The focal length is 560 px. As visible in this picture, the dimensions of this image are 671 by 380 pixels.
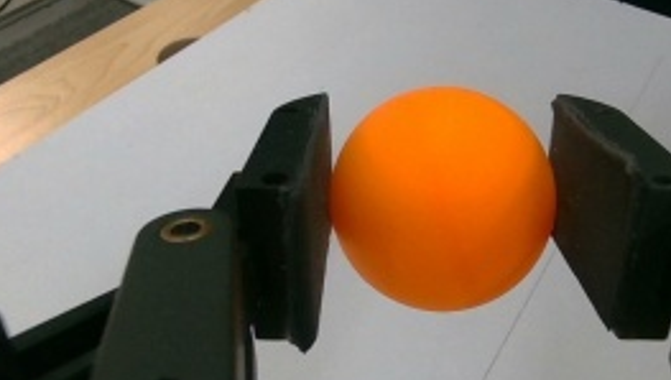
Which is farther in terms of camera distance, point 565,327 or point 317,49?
point 317,49

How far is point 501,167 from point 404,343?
0.609 feet

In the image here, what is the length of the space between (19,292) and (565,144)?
0.936ft

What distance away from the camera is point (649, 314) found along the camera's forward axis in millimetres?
83

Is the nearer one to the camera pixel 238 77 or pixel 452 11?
pixel 238 77

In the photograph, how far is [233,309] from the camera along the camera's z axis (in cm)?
6.6

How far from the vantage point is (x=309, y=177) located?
0.290ft

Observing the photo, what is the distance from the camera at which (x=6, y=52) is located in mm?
1639

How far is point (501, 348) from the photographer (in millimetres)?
256

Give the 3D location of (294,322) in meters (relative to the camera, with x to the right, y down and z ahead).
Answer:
(-0.006, 0.021, 0.089)

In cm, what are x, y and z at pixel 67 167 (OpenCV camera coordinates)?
(-15.9, -1.4, 35.4)

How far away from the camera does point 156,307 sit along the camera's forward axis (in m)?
0.065

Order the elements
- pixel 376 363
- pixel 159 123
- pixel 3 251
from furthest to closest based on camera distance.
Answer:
pixel 159 123 > pixel 3 251 > pixel 376 363

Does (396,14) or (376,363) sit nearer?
(376,363)

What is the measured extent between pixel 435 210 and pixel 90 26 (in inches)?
72.19

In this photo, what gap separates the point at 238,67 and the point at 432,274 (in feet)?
1.128

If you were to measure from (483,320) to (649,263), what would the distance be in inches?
7.73

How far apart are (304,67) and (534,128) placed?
0.555 ft

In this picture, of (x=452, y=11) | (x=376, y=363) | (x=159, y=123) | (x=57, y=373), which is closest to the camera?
(x=57, y=373)

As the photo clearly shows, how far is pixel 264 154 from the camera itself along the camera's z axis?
91 mm

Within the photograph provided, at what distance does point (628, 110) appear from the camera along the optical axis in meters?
0.363

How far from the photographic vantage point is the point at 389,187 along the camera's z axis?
9.5cm

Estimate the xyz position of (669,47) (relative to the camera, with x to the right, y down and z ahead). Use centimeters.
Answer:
(26.7, -11.4, 41.0)
